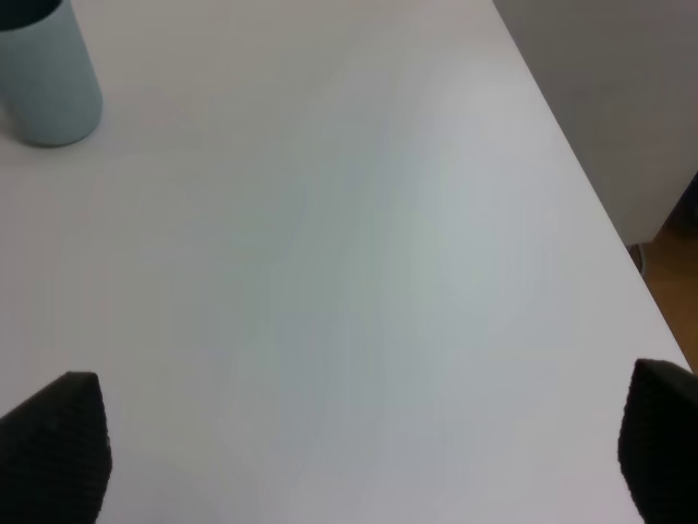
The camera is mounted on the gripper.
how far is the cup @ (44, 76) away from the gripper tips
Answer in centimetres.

38

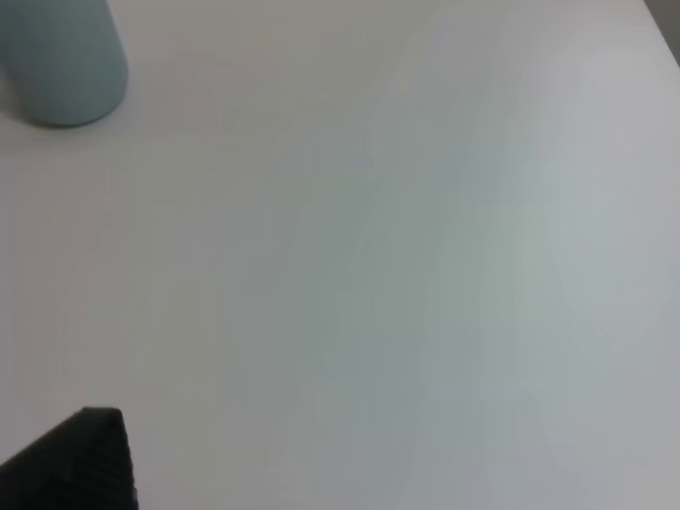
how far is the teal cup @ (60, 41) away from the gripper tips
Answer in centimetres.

38

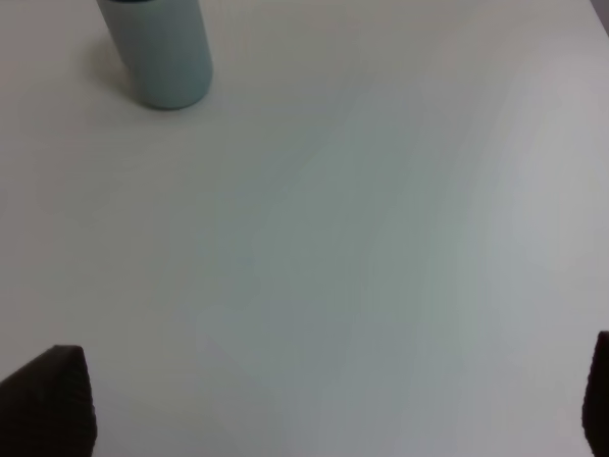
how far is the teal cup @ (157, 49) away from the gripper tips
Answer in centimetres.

37

